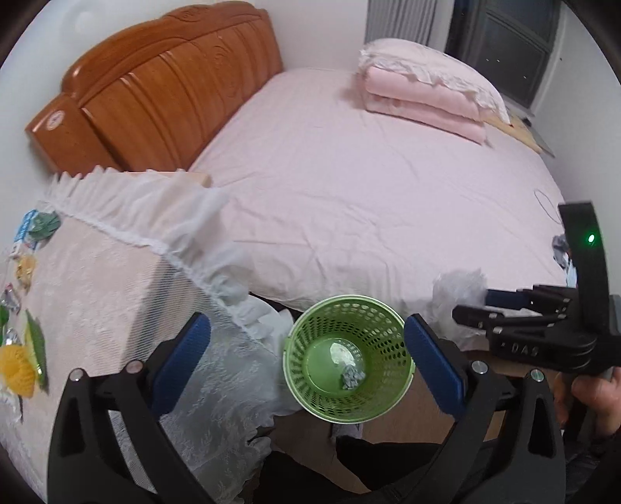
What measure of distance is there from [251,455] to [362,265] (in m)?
0.614

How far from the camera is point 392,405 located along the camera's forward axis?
1.219ft

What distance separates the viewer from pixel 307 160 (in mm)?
746

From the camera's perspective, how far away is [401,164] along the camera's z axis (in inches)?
29.56

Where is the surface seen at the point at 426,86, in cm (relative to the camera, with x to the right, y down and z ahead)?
(49.0, -69.2, 73.8)

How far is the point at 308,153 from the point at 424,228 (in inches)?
17.53

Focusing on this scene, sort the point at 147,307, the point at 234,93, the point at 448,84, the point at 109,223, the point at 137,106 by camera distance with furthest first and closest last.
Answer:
1. the point at 234,93
2. the point at 448,84
3. the point at 137,106
4. the point at 109,223
5. the point at 147,307

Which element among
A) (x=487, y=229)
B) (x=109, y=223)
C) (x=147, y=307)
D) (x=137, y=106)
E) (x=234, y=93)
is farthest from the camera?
(x=234, y=93)

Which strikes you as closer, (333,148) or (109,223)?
(109,223)

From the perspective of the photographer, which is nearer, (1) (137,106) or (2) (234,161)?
(1) (137,106)

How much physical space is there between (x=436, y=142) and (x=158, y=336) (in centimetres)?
110.5

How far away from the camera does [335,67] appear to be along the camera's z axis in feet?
4.180

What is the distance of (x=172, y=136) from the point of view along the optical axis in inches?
23.82

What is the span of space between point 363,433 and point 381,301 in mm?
655

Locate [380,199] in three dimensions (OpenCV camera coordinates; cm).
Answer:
(20.3, -15.2, 66.4)

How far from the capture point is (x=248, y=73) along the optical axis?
0.914 meters

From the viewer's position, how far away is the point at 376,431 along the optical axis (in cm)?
75.1

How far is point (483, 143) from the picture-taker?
911mm

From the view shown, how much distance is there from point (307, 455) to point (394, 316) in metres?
0.748

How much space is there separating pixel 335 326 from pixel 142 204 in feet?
1.839

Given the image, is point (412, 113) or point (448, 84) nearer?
point (448, 84)

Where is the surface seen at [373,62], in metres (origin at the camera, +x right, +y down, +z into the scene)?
(0.267, -0.790, 0.742)

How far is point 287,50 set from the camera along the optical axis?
1180mm
